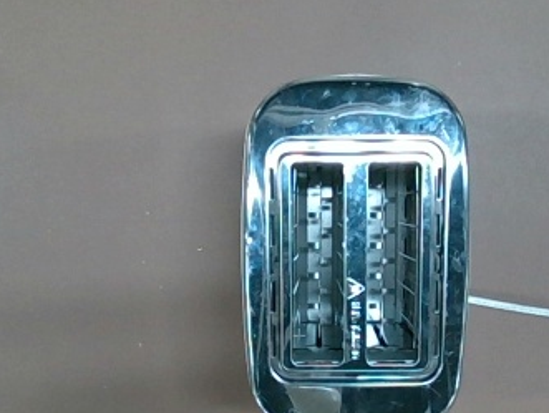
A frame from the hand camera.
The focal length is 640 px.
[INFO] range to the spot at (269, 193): 43.3 cm.
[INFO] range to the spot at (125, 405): 62.7 cm.
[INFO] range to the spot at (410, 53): 60.6 cm.
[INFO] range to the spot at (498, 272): 60.1 cm.
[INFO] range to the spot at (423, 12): 60.6 cm.
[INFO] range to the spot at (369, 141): 42.8 cm.
